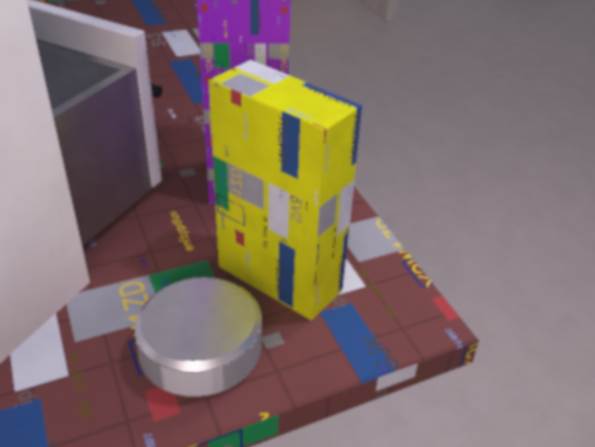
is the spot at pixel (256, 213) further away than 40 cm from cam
Yep.
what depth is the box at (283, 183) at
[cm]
~44.4 cm.
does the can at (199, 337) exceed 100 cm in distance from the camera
Nope.
